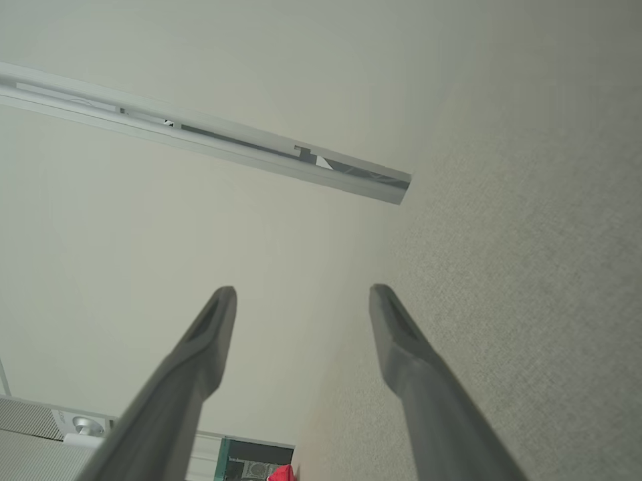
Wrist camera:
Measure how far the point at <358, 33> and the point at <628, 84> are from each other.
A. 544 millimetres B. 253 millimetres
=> A.
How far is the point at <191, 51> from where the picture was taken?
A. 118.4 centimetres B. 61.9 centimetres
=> B.
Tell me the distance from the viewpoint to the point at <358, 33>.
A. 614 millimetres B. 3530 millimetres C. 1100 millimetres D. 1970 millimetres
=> A.
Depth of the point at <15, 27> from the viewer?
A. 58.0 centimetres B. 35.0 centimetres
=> A.
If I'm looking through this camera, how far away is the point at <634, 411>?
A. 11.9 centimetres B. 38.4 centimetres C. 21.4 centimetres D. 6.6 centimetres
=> A.
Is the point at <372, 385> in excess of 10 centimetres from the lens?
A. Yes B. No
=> A.
